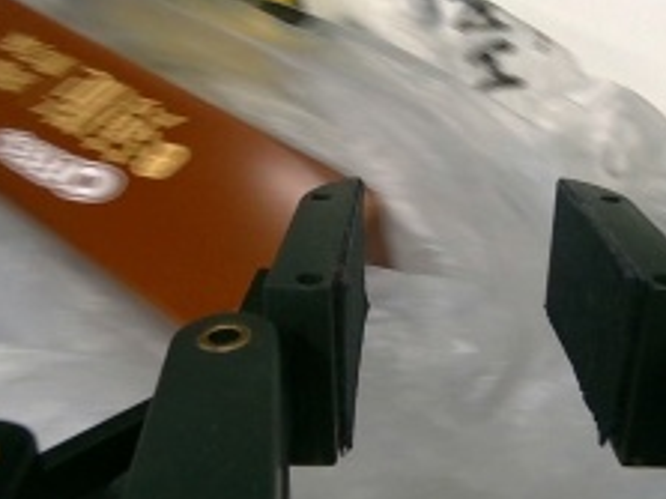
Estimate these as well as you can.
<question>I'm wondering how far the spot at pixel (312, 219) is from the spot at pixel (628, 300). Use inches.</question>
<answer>About 1.7 inches apart.</answer>
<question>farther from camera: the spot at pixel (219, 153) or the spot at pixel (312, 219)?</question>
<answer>The spot at pixel (219, 153), I'd say.</answer>
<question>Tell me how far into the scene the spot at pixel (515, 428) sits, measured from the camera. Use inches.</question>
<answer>Roughly 6.6 inches.</answer>
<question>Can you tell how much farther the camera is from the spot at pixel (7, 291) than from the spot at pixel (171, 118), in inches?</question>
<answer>by 1.5 inches</answer>
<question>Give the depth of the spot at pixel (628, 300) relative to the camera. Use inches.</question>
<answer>It's 2.8 inches away.</answer>
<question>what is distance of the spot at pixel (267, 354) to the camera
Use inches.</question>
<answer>2.7 inches from the camera.</answer>
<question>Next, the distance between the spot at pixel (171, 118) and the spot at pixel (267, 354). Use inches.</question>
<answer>Best guess: 5.0 inches.</answer>
